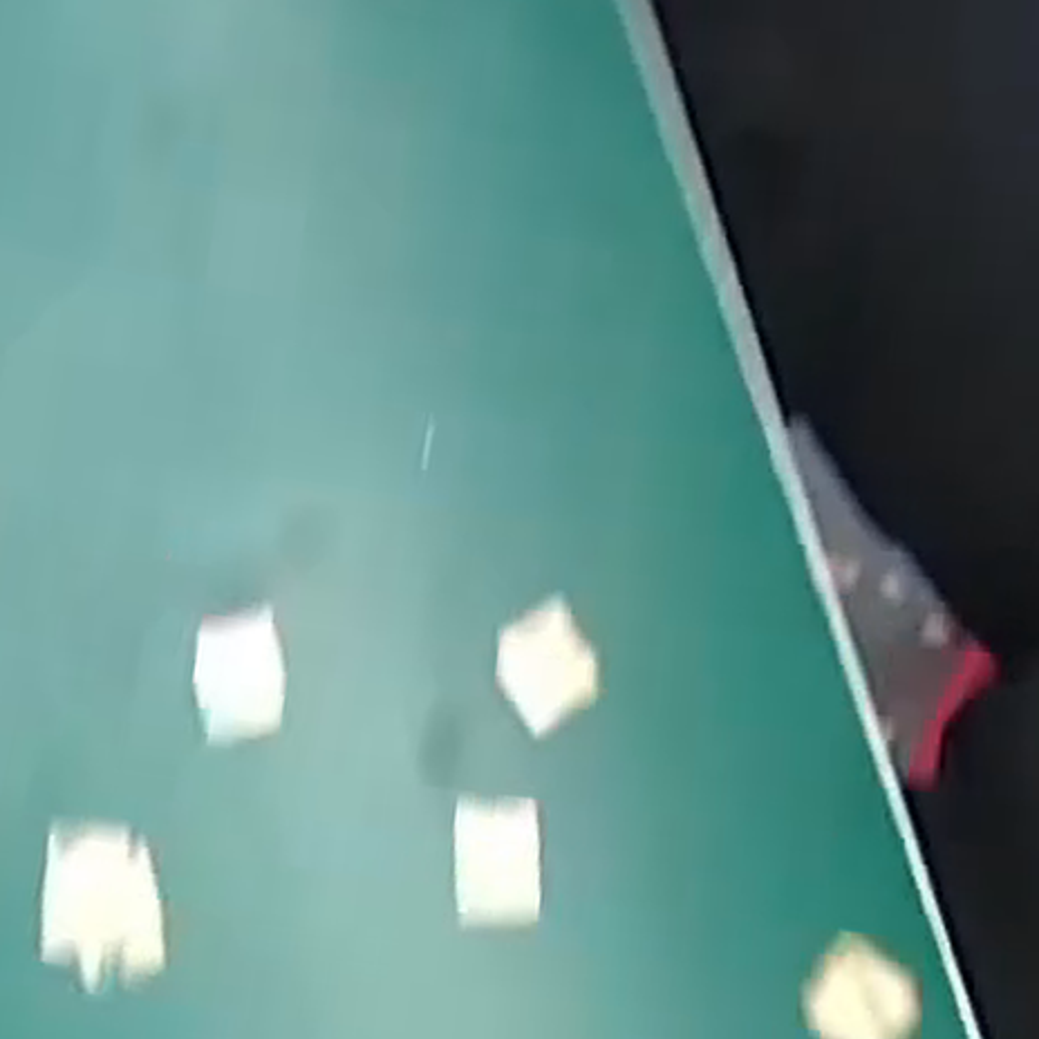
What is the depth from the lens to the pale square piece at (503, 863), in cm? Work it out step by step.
Edge pixels: (497, 800), (497, 929)
Physical size across the view ≈ 2.4 cm
Size in the image = 929 - 800 = 129 px
Focal length ≈ 1750 px
Depth = focal length × physical size / size in the image = 1750 × 2.4 / 129 = 32.6 cm
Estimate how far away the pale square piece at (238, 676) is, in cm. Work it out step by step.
Edge pixels: (238, 611), (238, 743)
Physical size across the view ≈ 2.5 cm
Size in the image = 743 - 611 = 132 px
Depth = focal length × physical size / size in the image = 1750 × 2.5 / 132 = 33.1 cm
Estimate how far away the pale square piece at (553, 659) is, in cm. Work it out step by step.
Edge pixels: (511, 622), (577, 715)
Physical size across the view ≈ 2.2 cm
Size in the image = √((577 - 511)² + (715 - 622)²) = 114 px
Depth = focal length × physical size / size in the image = 1750 × 2.2 / 114 = 33.8 cm
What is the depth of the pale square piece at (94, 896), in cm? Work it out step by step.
Edge pixels: (102, 823), (102, 989)
Physical size across the view ≈ 3.0 cm
Size in the image = 989 - 823 = 166 px
Depth = focal length × physical size / size in the image = 1750 × 3.0 / 166 = 31.6 cm
